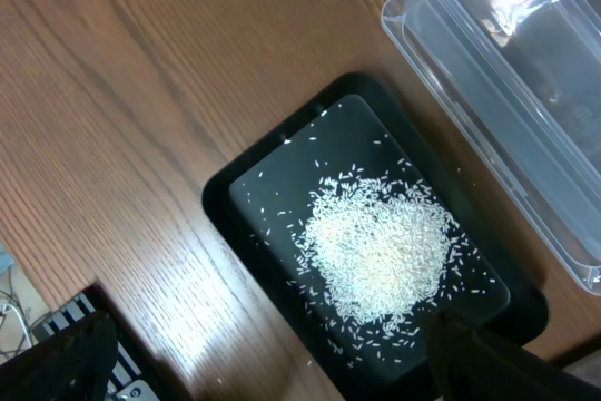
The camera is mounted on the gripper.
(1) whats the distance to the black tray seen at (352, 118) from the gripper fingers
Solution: Approximately 11.1 inches.
